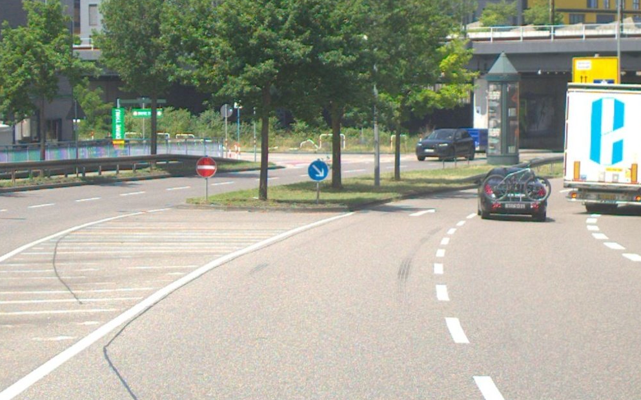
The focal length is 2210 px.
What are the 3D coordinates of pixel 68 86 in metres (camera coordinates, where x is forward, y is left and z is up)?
(77.48, 8.85, 3.95)

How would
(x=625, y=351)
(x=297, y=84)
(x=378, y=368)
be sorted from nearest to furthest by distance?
(x=378, y=368)
(x=625, y=351)
(x=297, y=84)

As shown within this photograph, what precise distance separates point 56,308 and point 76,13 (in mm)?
55059

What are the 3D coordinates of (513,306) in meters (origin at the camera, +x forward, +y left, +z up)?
(24.09, -2.09, -1.15)

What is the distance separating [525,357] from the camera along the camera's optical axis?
18.0 metres

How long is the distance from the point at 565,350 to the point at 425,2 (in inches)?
2279

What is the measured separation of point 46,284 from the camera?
2607 cm

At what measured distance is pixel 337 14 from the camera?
6284 centimetres

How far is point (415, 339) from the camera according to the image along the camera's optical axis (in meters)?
19.3

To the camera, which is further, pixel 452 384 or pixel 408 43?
pixel 408 43

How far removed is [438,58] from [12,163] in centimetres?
1527

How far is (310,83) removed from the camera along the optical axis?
62.8 m

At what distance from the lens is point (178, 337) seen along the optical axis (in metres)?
19.3

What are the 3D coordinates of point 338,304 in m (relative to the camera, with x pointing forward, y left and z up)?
(23.94, -0.20, -1.12)

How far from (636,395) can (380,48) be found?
159 ft

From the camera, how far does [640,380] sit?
16153 millimetres

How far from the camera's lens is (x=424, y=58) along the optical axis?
7497 centimetres

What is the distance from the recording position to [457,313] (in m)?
22.8

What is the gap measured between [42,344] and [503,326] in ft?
15.8

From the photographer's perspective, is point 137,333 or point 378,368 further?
point 137,333

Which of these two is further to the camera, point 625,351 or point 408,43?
point 408,43

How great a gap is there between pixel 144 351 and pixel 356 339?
7.68 ft

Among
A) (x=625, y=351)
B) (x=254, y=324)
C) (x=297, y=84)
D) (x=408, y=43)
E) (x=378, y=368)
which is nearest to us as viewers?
(x=378, y=368)
